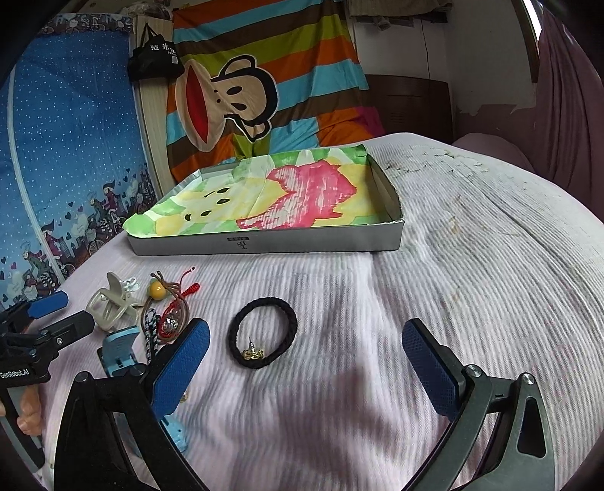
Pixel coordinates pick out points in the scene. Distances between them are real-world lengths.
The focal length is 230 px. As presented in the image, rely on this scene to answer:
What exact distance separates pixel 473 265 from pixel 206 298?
0.773 ft

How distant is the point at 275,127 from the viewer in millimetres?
1222

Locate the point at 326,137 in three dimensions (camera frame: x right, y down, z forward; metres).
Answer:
(0.125, -0.634, 1.139)

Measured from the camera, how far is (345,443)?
92mm

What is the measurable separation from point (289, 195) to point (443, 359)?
314 millimetres

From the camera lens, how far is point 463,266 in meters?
0.161

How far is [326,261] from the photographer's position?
20.7 centimetres

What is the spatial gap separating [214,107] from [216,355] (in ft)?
4.785

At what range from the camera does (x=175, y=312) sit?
0.604 feet

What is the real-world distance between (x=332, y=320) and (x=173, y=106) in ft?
5.240

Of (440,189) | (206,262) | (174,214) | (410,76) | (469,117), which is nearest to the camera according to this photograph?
(206,262)

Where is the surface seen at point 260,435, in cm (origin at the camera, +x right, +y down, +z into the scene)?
(-2.6, 10.6, 10.4)

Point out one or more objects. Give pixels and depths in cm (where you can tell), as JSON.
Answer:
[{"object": "black hair tie", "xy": [263, 332]}, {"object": "paper-lined tray", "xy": [321, 241], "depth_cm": 22.0}]

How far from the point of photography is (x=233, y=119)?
1.163 meters

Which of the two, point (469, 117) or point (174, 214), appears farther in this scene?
point (469, 117)

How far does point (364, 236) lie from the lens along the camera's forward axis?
212 millimetres

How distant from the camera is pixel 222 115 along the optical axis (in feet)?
3.762

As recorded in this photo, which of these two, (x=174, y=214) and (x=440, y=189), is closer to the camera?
(x=440, y=189)
